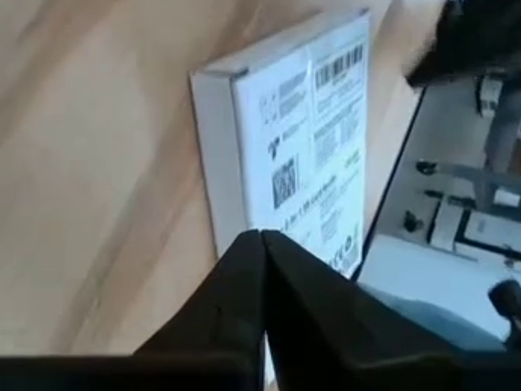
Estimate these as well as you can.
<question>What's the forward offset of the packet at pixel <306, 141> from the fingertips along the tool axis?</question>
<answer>Something like 5.6 cm.</answer>
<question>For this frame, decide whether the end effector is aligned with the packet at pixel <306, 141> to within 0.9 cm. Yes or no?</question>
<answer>No</answer>
